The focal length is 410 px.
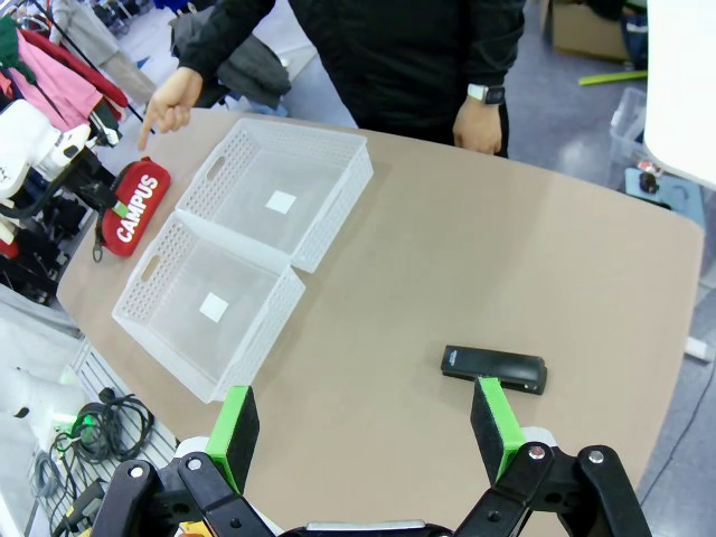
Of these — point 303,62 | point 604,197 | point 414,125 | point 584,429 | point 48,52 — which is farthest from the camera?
point 303,62

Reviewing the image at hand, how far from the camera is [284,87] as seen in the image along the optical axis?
6.793ft

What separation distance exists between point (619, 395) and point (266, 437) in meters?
0.443

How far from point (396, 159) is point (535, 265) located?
0.278 meters

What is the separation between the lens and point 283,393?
0.525m

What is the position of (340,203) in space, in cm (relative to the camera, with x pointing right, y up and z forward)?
(-2.6, 10.5, 57.4)

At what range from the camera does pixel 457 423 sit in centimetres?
43.6

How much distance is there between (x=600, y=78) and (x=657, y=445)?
66.61 inches

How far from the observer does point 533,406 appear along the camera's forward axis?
0.414m

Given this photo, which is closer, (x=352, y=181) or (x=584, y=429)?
(x=584, y=429)

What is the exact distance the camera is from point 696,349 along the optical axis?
3.470 ft

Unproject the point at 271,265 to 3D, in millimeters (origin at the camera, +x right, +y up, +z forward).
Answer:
(-128, 17, 587)

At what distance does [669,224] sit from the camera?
43.2cm

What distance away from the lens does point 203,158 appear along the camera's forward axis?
2.675 ft

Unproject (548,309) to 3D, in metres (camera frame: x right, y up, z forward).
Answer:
(0.229, -0.039, 0.453)

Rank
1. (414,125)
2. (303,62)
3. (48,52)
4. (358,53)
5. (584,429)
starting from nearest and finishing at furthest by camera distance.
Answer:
(584,429) → (358,53) → (414,125) → (48,52) → (303,62)

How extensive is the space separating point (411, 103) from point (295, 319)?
42.8 cm

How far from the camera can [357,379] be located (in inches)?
19.66

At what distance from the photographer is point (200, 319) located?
0.625 metres

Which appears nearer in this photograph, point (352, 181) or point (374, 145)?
point (352, 181)

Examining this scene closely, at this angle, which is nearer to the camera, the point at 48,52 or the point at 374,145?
the point at 374,145

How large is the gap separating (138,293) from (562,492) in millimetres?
698

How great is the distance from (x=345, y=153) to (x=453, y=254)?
238 mm
